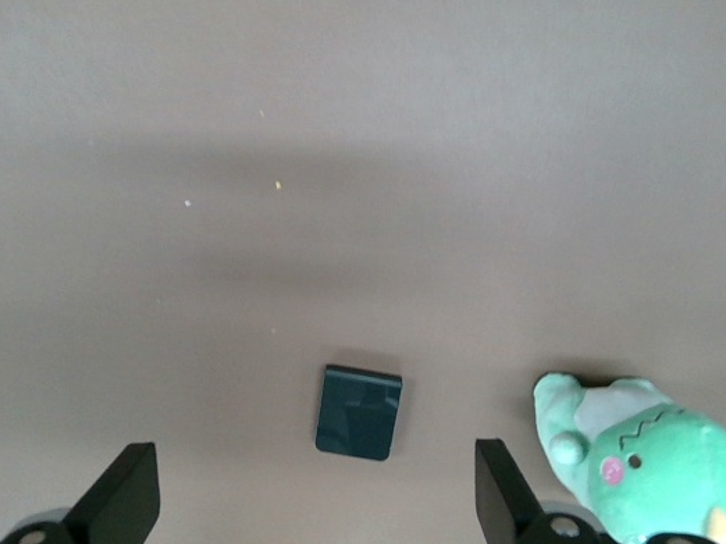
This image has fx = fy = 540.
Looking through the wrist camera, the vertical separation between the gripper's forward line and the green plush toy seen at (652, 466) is 9cm down.
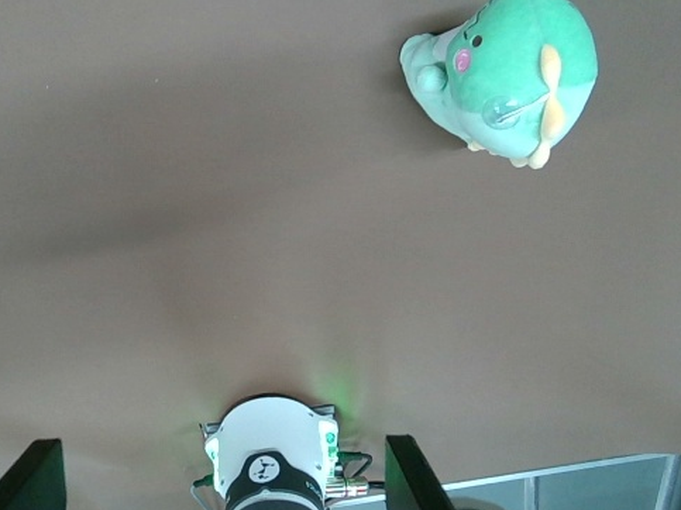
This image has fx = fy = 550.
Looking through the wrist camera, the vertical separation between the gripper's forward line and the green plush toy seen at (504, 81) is 15cm up.
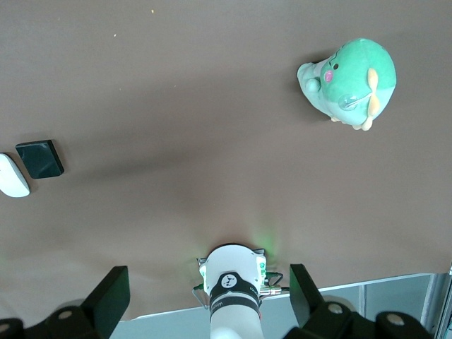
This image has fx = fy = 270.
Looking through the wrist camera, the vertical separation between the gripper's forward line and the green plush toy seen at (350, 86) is 15cm up.
